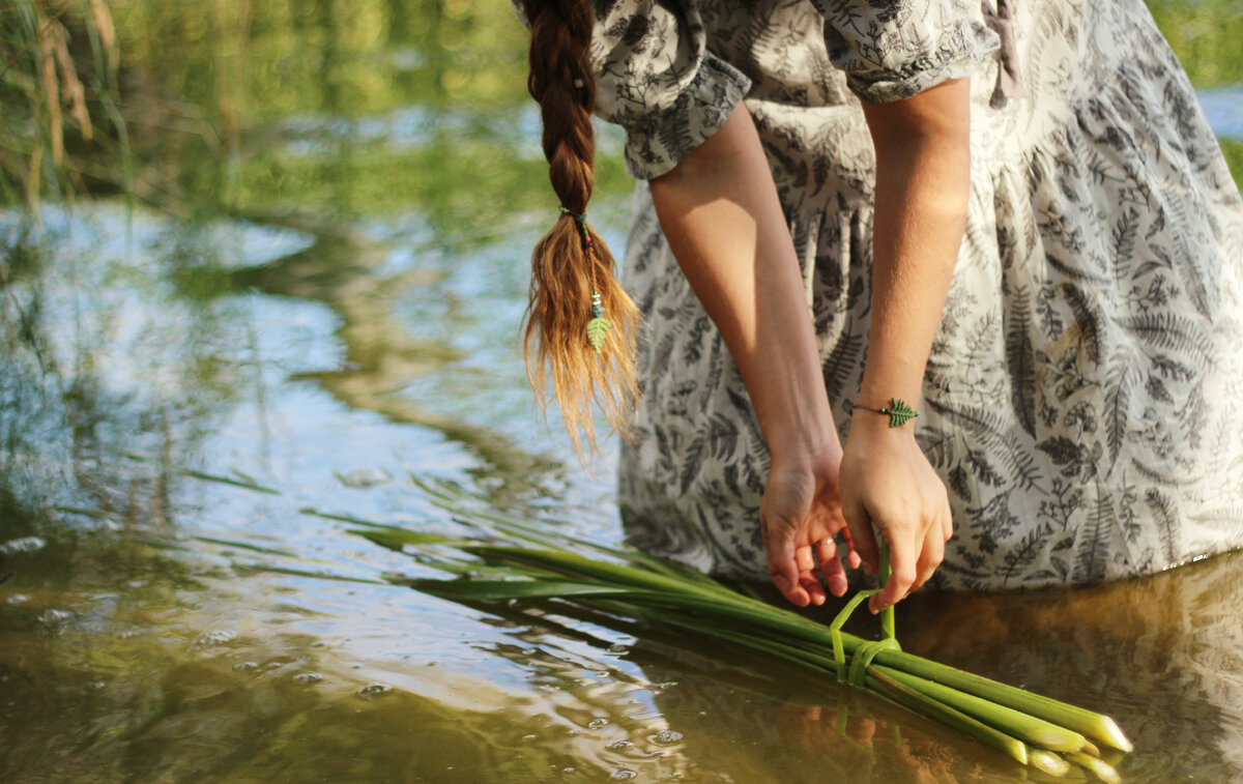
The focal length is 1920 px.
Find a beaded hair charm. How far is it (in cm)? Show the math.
Pixel: (597, 307)
Edge pixels: (579, 213), (602, 352)
Apparent size = sqrt((602 - 579)^2 + (352 - 213)^2) = 141 px
Actual size: about 12.5 cm
Depth = focal length * actual size / apparent size = 1920 * 12.5 / 141 = 170.2 cm
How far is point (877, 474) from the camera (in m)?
1.664
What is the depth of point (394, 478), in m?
2.394
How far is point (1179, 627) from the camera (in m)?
1.887
